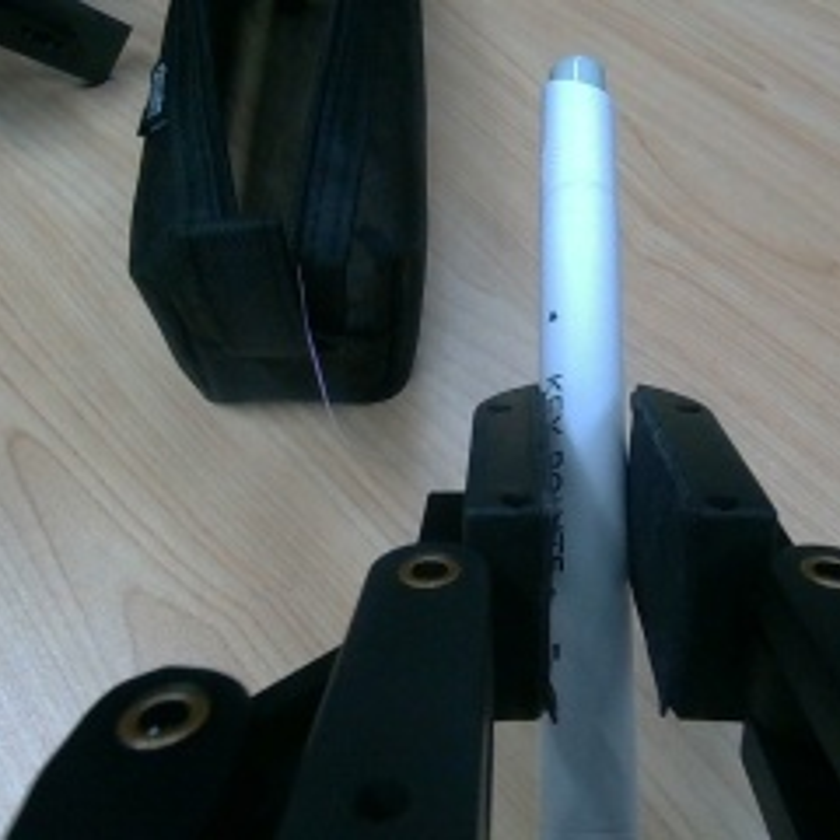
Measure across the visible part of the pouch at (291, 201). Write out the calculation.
True size ≈ 6.4 cm
Endpoints: (134, 201), (425, 201)
Size in the image = 425 - 134 = 291 px
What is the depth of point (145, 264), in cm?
16.0
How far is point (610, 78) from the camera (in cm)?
29.6
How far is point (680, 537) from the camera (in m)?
0.076
